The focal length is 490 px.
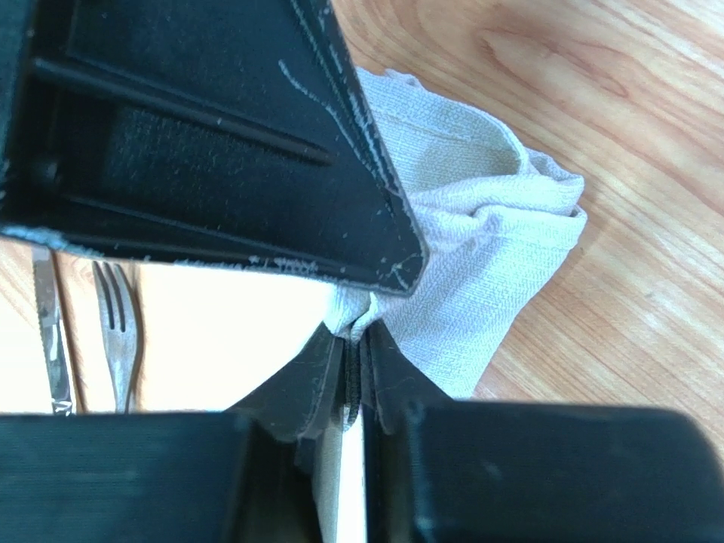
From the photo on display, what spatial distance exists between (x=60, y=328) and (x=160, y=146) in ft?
0.714

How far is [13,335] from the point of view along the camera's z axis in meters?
0.269

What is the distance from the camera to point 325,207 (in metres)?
0.095

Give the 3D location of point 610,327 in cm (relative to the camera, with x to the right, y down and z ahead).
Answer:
(7.9, 1.8, 15.7)

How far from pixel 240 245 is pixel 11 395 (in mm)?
276

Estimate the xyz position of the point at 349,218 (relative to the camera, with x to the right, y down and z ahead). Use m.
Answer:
(-0.003, -0.011, 0.098)

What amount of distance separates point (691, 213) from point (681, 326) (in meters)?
0.034

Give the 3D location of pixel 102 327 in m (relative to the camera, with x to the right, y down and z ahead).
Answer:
(-0.128, 0.028, 0.235)

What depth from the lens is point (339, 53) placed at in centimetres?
8.2

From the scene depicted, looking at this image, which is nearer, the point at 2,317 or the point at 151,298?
the point at 151,298

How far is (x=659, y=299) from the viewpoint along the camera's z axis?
150mm

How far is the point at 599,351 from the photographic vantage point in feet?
0.522

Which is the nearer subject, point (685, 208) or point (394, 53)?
point (685, 208)

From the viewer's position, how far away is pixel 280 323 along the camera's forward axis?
202 millimetres

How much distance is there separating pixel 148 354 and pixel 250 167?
0.587ft

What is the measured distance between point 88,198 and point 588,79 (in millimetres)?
140

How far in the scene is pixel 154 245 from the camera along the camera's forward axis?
0.253 feet

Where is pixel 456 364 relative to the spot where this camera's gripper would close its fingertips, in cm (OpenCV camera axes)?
(3.7, 1.6, 1.9)

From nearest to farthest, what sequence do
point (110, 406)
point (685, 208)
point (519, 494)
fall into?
1. point (519, 494)
2. point (685, 208)
3. point (110, 406)

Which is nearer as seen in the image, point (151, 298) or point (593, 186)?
point (593, 186)

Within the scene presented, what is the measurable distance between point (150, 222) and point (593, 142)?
0.130 meters

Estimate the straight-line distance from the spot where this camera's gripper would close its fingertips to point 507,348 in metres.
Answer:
0.059

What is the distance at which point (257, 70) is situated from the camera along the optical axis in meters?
0.080

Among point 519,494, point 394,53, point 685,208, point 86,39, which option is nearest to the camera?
point 519,494

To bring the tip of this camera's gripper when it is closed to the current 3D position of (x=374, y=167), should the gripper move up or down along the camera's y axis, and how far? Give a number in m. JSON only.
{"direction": "up", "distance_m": 0.037}

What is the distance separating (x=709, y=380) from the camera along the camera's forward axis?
5.89 inches

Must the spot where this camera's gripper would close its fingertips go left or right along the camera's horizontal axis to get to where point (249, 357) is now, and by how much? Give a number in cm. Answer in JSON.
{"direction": "left", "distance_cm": 4.5}
